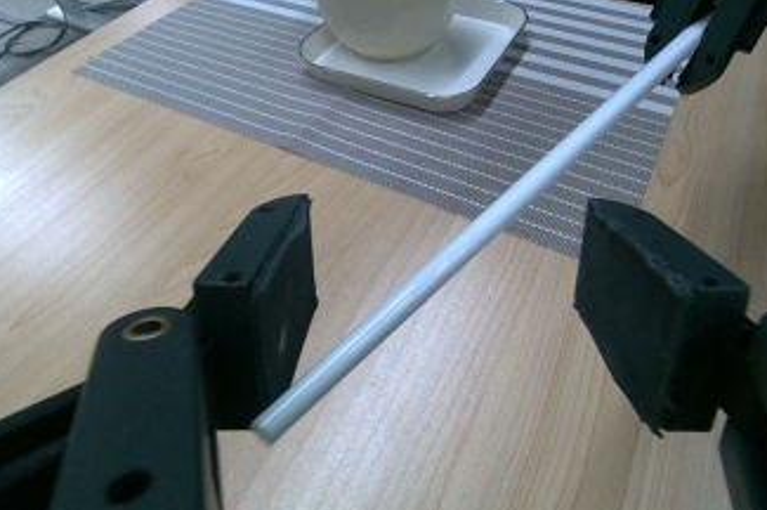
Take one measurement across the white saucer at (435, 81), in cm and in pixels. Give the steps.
Actual span ≈ 15.5 cm
Opposite edges: (326, 82), (510, 40)
Span in the image = √((510 − 326)² + (82 − 40)²) = 189 px
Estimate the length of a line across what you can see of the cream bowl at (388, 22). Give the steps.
Actual span ≈ 9.8 cm
Opposite edges: (319, 10), (454, 10)
Span in the image = 454 − 319 = 135 px
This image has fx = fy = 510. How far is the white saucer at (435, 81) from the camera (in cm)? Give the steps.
Depth = focal length × actual span ÷ span in the image = 510 × 15.5 ÷ 189 = 41.8 cm
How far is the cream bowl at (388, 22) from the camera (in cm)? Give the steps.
Depth = focal length × actual span ÷ span in the image = 510 × 9.8 ÷ 135 = 37.0 cm
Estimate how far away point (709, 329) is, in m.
0.079
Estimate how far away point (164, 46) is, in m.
0.436
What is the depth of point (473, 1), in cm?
44.0
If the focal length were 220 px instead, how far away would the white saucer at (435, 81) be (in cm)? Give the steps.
Depth = focal length × actual span ÷ span in the image = 220 × 15.5 ÷ 189 = 18.0 cm
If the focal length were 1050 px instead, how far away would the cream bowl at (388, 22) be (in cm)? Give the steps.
Depth = focal length × actual span ÷ span in the image = 1050 × 9.8 ÷ 135 = 76.2 cm
